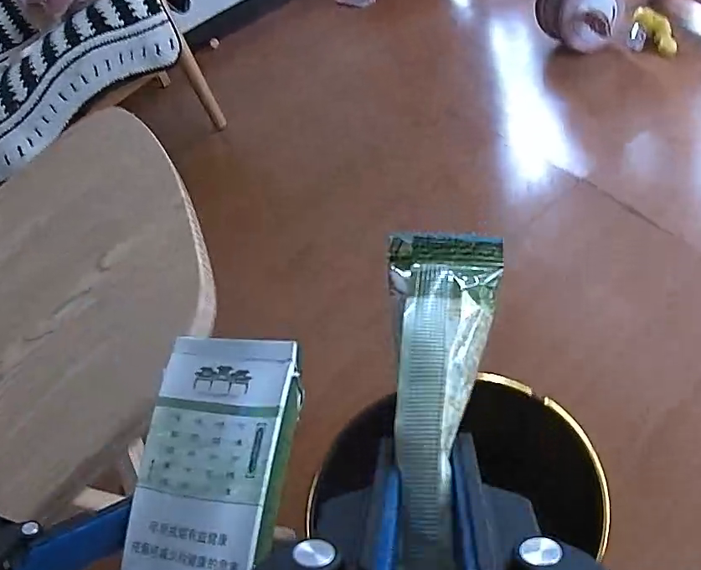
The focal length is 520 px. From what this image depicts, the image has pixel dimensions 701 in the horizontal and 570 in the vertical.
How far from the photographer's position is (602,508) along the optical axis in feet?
1.086

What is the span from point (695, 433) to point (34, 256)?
32.06 inches

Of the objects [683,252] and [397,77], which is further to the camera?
[397,77]

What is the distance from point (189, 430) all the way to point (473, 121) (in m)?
1.031

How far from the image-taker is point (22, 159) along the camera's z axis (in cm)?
99.9

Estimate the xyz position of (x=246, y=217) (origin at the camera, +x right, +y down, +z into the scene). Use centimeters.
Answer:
(-22.3, -14.4, 107.6)

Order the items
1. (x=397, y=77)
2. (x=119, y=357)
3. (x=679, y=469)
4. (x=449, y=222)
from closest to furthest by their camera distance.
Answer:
1. (x=119, y=357)
2. (x=679, y=469)
3. (x=449, y=222)
4. (x=397, y=77)

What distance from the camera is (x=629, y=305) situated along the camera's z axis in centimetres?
70.3

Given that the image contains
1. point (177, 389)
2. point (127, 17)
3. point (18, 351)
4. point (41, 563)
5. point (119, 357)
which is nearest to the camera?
point (41, 563)

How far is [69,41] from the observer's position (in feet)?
3.144

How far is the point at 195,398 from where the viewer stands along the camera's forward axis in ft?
0.629

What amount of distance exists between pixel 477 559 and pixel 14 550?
0.548ft

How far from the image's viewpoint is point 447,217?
2.994ft

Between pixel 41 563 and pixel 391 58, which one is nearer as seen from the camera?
pixel 41 563

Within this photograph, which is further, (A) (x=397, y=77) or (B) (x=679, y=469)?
(A) (x=397, y=77)

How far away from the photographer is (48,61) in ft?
3.108

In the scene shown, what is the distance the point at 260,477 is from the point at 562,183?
0.875 meters

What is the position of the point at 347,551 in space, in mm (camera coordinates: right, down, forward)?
(-2, 47, 83)

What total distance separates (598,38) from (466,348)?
4.256ft

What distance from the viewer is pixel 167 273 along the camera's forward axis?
0.344m

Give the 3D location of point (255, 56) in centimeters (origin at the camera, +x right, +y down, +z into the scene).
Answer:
(-34.4, -78.2, 162.7)

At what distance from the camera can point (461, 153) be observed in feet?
3.309

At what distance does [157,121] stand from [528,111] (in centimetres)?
114.2
